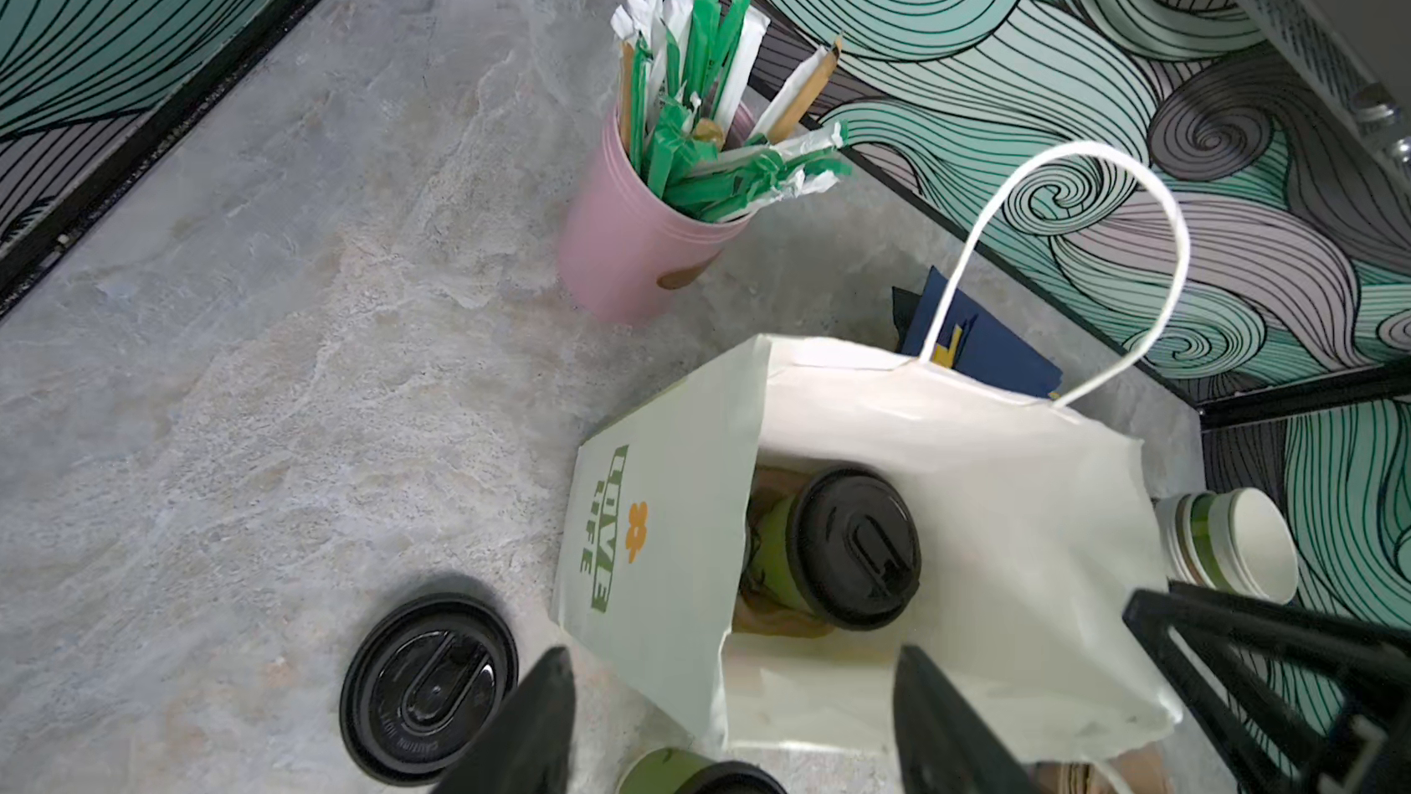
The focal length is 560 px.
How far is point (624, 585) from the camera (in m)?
0.244
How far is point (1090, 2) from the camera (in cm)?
49.3
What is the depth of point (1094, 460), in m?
0.282
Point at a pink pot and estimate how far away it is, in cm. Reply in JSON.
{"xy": [632, 250], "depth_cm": 35.8}
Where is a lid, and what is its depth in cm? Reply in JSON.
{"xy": [431, 676], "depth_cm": 30.8}
